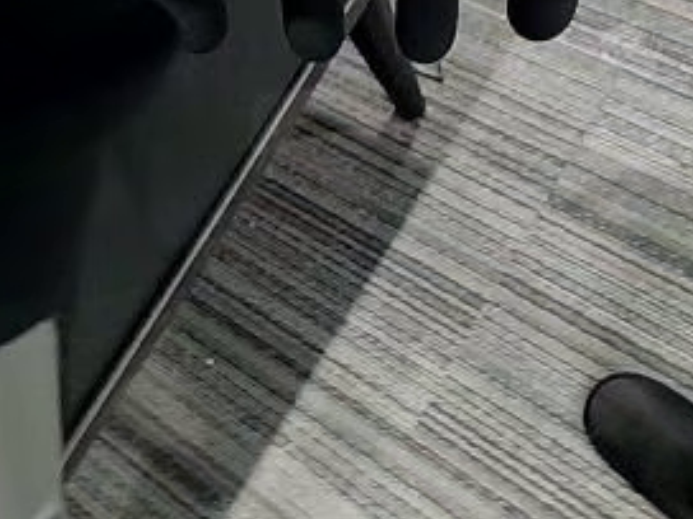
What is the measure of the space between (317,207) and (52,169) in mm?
597

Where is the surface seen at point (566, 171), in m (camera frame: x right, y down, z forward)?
(0.169, -0.068, 0.614)

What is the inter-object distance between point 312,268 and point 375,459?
15.8 centimetres

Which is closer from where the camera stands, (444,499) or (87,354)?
(87,354)

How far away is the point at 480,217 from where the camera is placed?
624mm

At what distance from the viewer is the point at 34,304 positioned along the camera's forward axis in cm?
7.5

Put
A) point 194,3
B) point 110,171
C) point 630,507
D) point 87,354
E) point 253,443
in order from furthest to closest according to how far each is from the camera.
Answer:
point 253,443 > point 630,507 > point 87,354 > point 110,171 > point 194,3

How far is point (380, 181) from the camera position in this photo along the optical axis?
655 millimetres

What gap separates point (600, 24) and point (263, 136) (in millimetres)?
373

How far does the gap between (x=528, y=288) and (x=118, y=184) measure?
365mm

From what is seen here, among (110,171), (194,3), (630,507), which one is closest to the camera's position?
(194,3)

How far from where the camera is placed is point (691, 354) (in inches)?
21.99

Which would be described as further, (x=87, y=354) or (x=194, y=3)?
(x=87, y=354)

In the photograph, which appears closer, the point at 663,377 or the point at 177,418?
the point at 663,377

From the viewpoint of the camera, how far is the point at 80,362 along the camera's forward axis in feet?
1.157

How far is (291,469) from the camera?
618mm

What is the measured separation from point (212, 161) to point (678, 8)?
1.441 ft

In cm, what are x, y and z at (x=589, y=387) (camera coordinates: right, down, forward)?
(17.2, 9.1, 57.2)

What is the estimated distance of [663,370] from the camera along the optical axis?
1.843ft

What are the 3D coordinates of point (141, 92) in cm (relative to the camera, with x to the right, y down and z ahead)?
(-1.9, -1.6, 7.5)

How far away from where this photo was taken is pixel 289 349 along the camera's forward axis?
0.642 metres

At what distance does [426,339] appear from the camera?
61.2cm

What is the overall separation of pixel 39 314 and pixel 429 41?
0.429 ft
